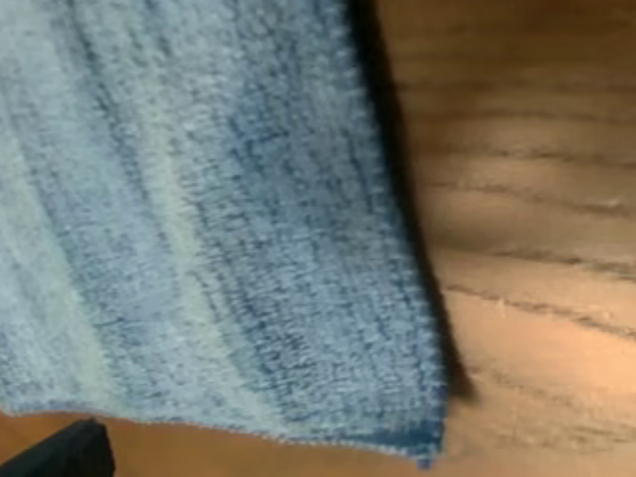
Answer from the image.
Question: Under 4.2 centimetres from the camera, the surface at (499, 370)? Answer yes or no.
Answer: No.

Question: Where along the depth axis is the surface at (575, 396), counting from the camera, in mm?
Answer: 97 millimetres.

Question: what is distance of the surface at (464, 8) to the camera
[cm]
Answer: 8.3 centimetres.

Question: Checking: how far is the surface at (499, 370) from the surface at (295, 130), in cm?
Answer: 5.2 centimetres.

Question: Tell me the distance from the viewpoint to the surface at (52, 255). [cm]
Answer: 17.8 centimetres.

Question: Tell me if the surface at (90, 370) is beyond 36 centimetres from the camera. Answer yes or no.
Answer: No.

